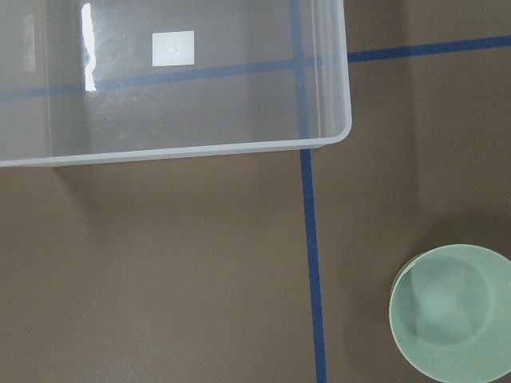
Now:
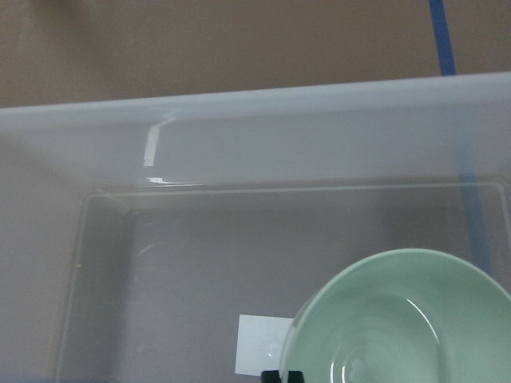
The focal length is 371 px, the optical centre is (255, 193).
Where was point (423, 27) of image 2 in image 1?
out of view
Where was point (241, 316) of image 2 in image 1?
[153, 34]
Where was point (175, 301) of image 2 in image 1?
[112, 31]
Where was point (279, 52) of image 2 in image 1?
out of view
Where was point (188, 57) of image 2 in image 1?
out of view
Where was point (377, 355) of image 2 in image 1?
[229, 40]
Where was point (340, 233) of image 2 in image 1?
out of view
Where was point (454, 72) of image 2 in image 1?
out of view
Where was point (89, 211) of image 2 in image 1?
out of view
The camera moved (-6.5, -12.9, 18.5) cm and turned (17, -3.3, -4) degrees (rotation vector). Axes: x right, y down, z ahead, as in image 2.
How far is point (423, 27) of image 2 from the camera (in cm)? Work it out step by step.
In image 1: out of view, so can't triangulate
Depth by eye ≈ 27.7 cm
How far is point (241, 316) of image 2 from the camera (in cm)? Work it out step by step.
In image 1: (153, 34)
Lens distortion: small
With the camera's turn undone = (153, 34) rotated by (-17, 3.3, 4) degrees = (189, 149)
Disparity in y = 149 − 316 = -167 px
Pixels from centre = 149 − 193 = -44 px
Depth = (focal length × move down − pixels from centre × move ahead) ÷ disparity = (371 × (-12.9) − (-44) × 18.5) ÷ (-167) = (-4785.9 − (-814)) ÷ (-167) = -3971.9 ÷ (-167) = 23.8 cm
